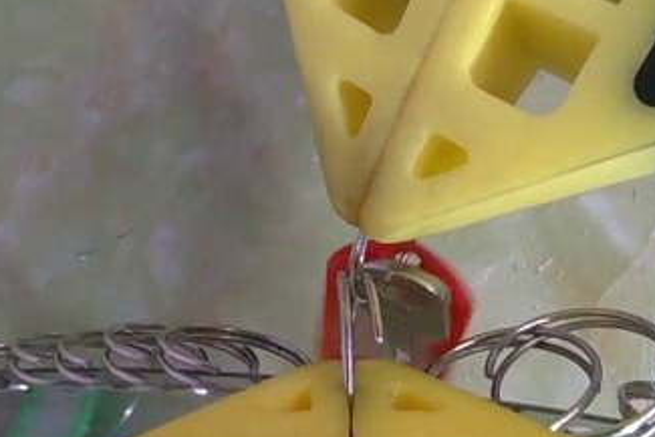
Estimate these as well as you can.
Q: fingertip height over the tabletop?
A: Roughly 0.135 m.
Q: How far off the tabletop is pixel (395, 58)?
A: Roughly 0.161 m.
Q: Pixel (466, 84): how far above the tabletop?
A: Roughly 0.163 m.
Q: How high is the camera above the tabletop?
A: Roughly 0.230 m.
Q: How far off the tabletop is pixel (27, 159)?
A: Roughly 0.000 m.
